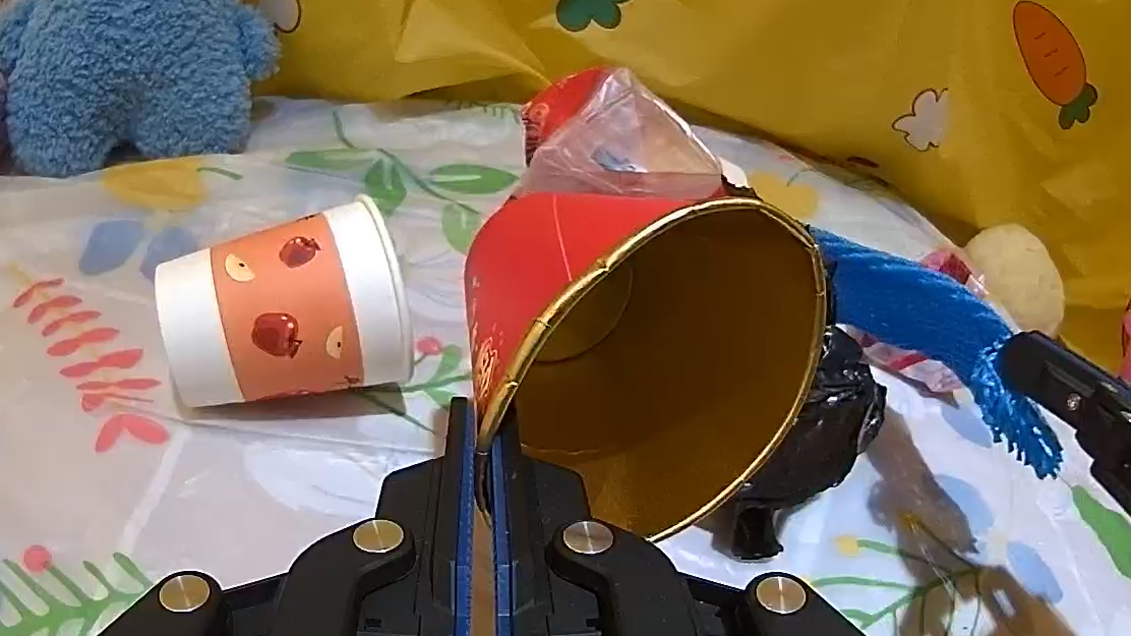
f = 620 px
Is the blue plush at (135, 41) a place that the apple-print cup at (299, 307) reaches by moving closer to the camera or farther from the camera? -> farther
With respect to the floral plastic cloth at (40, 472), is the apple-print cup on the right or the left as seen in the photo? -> right
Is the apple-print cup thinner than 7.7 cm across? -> yes
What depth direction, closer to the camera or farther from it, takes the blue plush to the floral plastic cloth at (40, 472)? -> closer
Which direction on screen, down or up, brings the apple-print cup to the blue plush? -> up
